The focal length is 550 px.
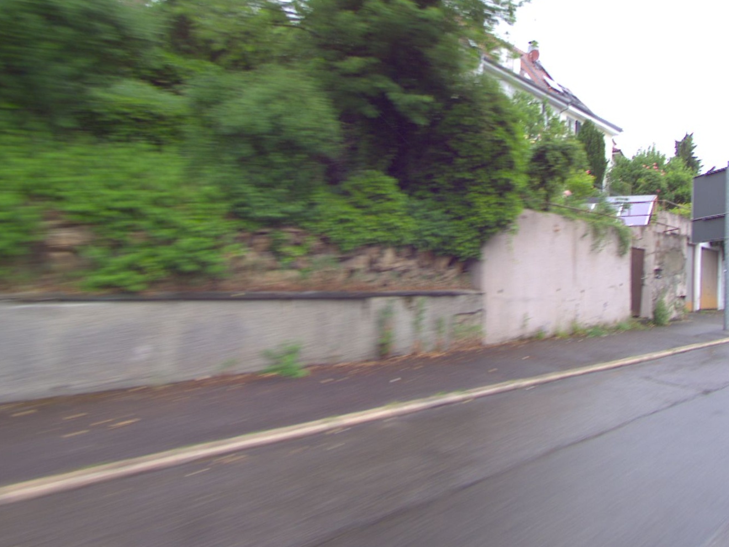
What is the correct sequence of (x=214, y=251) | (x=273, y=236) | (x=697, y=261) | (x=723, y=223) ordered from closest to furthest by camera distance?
(x=214, y=251) < (x=273, y=236) < (x=723, y=223) < (x=697, y=261)

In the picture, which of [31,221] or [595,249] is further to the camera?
[595,249]

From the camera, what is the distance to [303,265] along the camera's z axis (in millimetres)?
8061

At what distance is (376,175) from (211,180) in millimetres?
4277

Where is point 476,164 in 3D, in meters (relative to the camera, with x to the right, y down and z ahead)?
(2.02, -1.88, 9.75)

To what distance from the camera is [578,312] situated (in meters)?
12.2

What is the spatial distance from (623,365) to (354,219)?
502 cm

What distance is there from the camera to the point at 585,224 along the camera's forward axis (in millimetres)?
12519

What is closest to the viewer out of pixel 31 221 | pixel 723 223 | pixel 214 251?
pixel 31 221

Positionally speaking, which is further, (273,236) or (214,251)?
(273,236)

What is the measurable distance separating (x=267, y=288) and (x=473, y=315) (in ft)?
13.9

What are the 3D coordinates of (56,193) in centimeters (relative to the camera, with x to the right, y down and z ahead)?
(-330, -83, 601)

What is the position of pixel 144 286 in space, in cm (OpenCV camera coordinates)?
(-258, 15, 659)

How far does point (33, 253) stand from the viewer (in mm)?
6084

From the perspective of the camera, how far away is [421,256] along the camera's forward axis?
9.88 meters

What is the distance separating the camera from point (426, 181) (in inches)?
400

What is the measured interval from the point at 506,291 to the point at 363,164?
371cm

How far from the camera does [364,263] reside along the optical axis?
882 centimetres

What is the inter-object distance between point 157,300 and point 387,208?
3952 mm

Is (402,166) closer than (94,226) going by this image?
No

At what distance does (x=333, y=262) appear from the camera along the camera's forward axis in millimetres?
8349

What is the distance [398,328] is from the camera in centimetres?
883

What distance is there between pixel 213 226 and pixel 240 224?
18.7 inches
